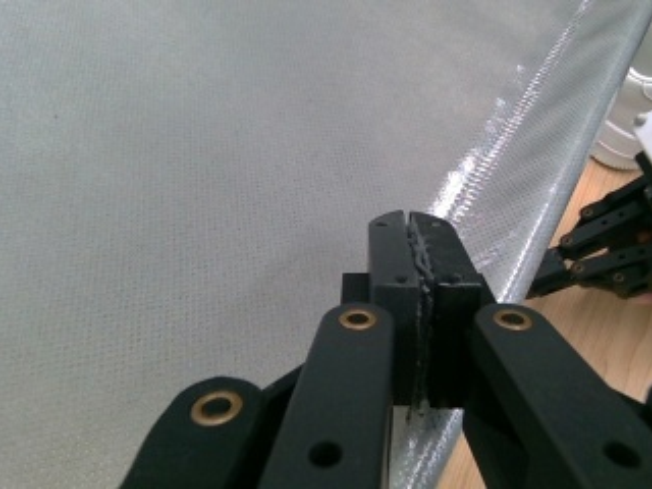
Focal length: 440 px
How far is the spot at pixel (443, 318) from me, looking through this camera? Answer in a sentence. The distance from the camera to the spot at pixel (443, 318) is 7.8cm.
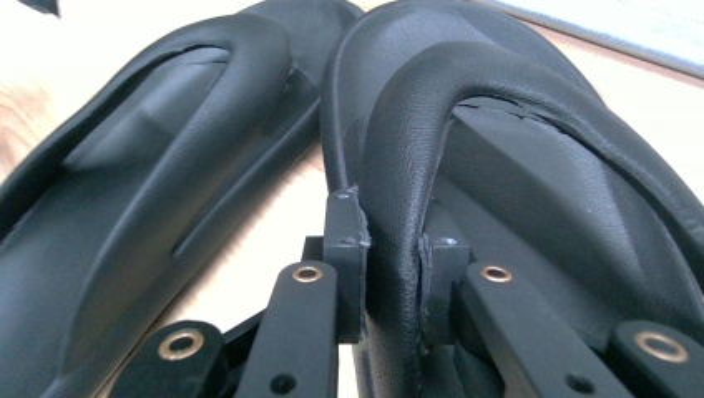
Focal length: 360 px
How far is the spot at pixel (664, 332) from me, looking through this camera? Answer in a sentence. The distance from the camera to the spot at pixel (664, 332) is 5.7cm.
